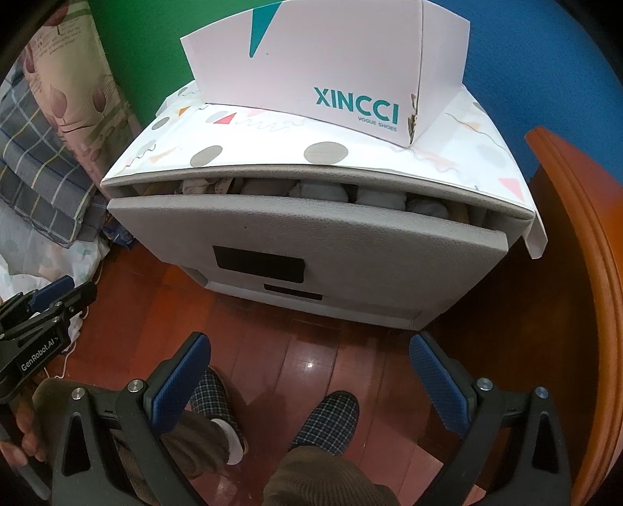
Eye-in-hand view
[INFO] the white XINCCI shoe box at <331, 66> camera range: 13.0 cm.
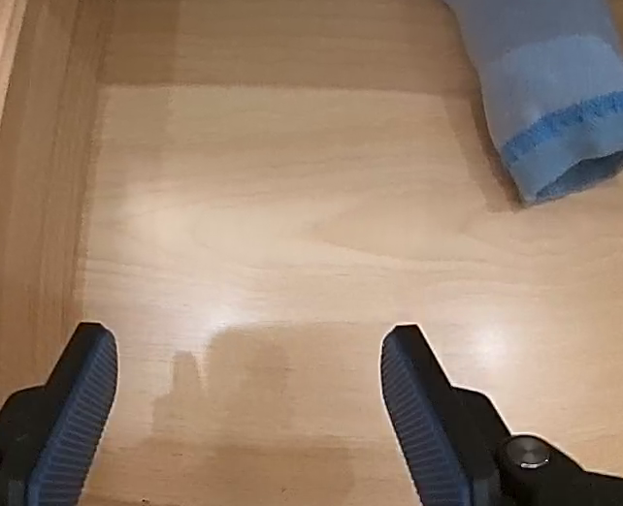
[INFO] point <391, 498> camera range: 18.7 cm.
